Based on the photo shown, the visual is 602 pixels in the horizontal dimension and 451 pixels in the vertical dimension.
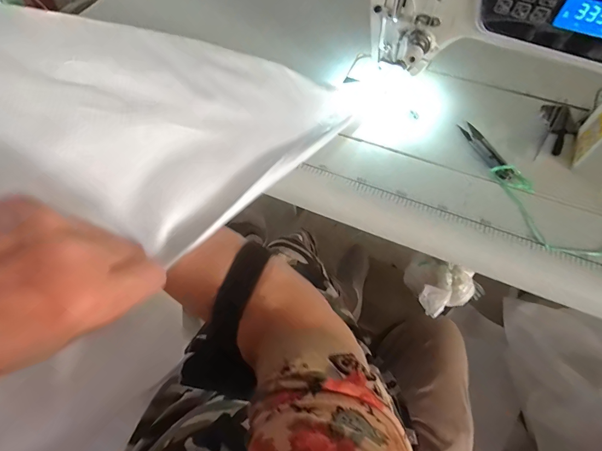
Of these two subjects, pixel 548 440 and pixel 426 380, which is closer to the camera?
pixel 426 380

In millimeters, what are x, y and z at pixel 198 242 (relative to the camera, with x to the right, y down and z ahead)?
(-69, 11, 235)

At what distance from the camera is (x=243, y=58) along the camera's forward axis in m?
0.349

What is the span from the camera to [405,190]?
41.4 cm

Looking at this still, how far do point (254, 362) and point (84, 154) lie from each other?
0.175m

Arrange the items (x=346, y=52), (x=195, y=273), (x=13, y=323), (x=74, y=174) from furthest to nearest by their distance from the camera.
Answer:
(x=346, y=52) > (x=195, y=273) > (x=74, y=174) > (x=13, y=323)

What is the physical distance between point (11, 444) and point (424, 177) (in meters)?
0.429

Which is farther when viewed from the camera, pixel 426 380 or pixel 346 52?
pixel 346 52

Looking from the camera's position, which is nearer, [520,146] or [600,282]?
[600,282]

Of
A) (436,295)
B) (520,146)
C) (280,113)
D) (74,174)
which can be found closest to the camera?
(74,174)

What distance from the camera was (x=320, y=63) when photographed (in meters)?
0.670

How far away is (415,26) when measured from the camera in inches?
14.12

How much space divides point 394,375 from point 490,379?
481mm

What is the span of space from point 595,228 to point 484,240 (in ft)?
0.405

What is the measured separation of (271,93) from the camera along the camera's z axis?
0.352 meters

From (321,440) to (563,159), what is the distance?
453 mm

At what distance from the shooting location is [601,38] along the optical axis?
29.6 cm

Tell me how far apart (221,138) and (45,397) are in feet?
0.714

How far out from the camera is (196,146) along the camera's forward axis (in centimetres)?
27.5

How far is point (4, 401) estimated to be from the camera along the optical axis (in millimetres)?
204

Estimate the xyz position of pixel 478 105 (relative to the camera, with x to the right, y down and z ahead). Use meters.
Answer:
(0.244, -0.165, 0.477)

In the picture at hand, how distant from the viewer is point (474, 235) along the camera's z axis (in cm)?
38.8

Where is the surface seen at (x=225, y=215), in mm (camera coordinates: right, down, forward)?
(-55, -7, 250)
